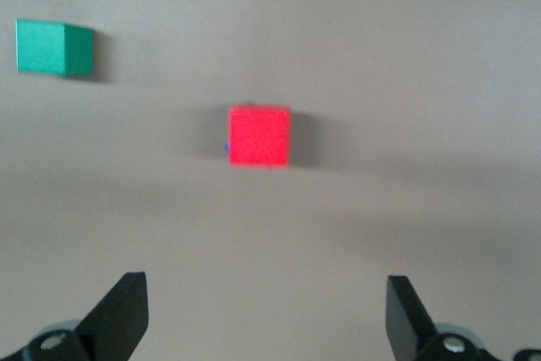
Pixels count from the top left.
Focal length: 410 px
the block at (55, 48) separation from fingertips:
0.347m.
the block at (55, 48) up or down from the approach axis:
Up.
